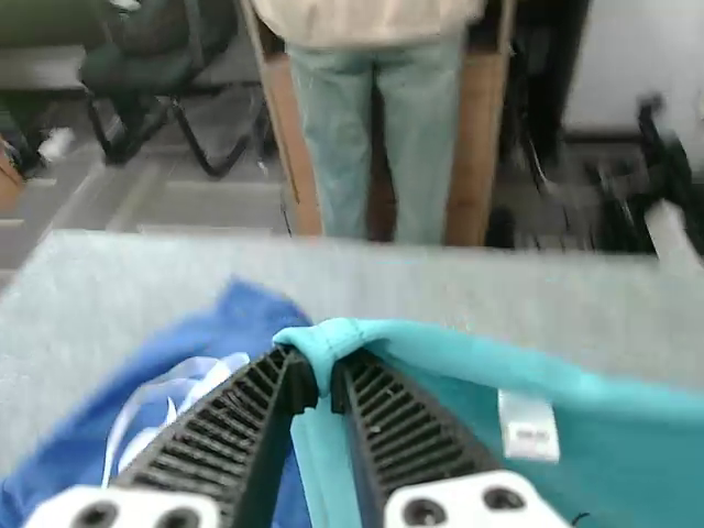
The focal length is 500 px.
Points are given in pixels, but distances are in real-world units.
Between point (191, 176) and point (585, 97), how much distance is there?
4.741ft

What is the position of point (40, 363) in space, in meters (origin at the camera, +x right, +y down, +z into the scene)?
(-0.305, 0.104, 0.512)

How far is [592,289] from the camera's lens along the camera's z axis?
1.712ft

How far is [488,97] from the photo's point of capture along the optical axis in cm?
104.7

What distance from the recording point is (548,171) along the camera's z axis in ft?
5.66

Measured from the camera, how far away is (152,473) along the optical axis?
0.270 feet

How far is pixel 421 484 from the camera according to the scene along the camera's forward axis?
0.08 metres

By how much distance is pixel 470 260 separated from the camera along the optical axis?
22.22 inches

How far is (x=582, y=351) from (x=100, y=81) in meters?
1.72

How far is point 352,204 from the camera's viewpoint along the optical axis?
1116mm

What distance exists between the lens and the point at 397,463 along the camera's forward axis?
8.8 centimetres

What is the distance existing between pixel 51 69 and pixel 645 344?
2488 mm

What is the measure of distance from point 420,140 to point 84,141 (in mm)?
1881

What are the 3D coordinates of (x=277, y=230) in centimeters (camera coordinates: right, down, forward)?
(-21.6, -10.7, 173.7)

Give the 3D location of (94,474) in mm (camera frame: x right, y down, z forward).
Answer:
(-202, 175, 413)

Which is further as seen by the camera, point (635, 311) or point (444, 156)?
point (444, 156)

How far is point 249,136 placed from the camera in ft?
7.03

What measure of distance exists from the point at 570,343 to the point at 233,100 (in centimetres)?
216.1

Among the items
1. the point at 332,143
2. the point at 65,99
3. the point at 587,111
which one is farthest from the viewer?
the point at 65,99

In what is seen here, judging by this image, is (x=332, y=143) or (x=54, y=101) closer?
(x=332, y=143)

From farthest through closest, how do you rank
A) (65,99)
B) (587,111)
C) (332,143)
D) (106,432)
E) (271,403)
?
1. (65,99)
2. (587,111)
3. (332,143)
4. (106,432)
5. (271,403)

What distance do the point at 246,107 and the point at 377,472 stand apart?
241.3cm

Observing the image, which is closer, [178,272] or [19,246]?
[178,272]
